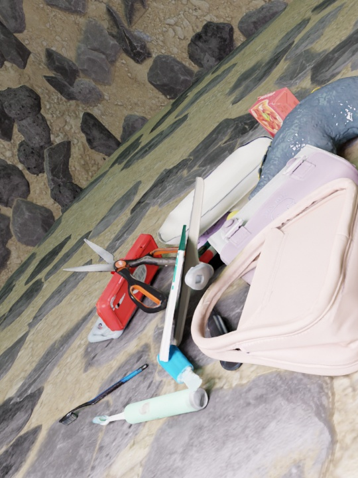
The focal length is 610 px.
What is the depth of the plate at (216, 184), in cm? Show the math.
Endpoints: (163, 242), (271, 139)
Physical span ≈ 26.4 cm
Apparent span = √((271 - 163)² + (242 - 139)²) = 149 px
Depth = focal length · physical span / apparent span = 610 · 26.4 / 149 = 108.1 cm
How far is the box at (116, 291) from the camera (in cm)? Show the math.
Endpoints: (151, 234), (91, 343)
Physical span ≈ 23.1 cm
Apparent span = √((151 - 91)² + (343 - 234)²) = 124 px
Depth = focal length · physical span / apparent span = 610 · 23.1 / 124 = 113.6 cm
